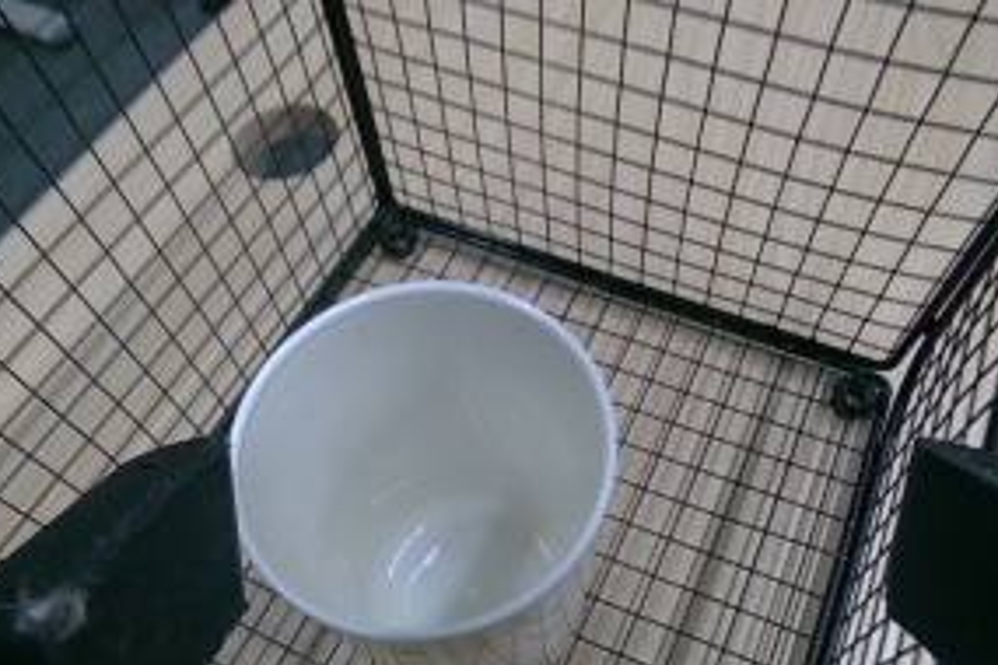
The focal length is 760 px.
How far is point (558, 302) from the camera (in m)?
0.290
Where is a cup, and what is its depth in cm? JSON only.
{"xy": [428, 456], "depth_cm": 22.1}
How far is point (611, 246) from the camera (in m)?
0.290
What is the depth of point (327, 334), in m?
0.157
